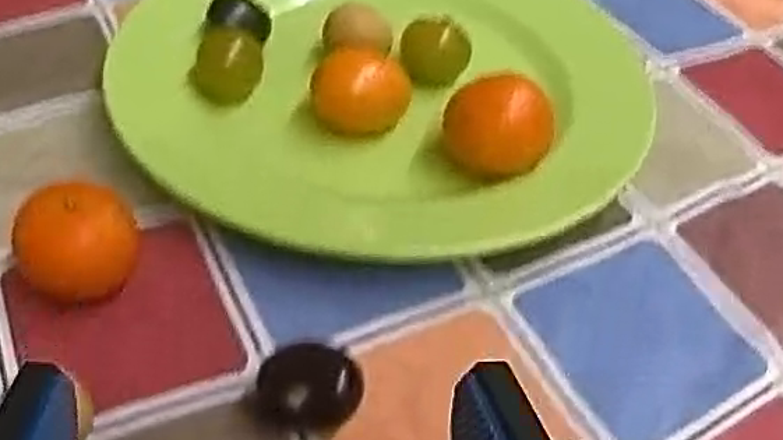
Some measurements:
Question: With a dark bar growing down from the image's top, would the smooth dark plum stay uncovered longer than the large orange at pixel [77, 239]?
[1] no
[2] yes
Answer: 2

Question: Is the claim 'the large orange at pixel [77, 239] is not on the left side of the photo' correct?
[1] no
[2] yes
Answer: 1

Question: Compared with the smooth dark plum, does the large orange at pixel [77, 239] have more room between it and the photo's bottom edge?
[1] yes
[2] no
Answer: 1

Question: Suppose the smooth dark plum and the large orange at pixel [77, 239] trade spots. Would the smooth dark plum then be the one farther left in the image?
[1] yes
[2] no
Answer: 1

